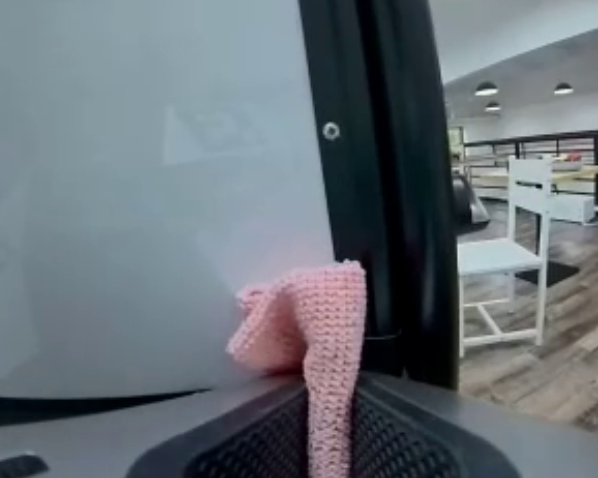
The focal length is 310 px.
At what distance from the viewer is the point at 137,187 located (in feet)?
0.33

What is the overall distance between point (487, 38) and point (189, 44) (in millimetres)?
5018

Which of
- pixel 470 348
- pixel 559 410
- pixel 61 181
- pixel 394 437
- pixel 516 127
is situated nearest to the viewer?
pixel 394 437

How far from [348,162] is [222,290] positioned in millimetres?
66

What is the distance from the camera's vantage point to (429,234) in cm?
9.6

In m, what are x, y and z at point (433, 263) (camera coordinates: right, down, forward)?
(0.045, 0.009, 0.098)

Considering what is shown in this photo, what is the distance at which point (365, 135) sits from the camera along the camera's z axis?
97 mm

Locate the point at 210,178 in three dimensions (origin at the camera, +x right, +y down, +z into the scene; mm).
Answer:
(-34, -23, 117)

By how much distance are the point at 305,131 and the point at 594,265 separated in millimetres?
2818

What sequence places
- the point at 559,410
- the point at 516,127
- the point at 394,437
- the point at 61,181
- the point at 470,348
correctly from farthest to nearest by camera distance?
the point at 516,127 → the point at 470,348 → the point at 559,410 → the point at 61,181 → the point at 394,437

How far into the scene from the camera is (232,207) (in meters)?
0.12

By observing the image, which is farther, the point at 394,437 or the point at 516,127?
the point at 516,127

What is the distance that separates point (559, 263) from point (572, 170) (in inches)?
32.42

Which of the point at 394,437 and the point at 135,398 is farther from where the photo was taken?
the point at 135,398

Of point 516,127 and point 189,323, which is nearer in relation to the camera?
point 189,323

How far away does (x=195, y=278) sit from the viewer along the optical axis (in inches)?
4.71

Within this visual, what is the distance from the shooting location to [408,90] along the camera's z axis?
88 mm

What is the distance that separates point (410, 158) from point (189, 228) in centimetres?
8.4

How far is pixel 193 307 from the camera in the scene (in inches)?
4.77

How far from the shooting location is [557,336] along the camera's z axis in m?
1.21

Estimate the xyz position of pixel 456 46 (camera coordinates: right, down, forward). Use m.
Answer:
(2.209, -2.786, 3.695)

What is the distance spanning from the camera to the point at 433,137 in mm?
89

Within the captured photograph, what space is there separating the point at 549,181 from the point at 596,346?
832 mm
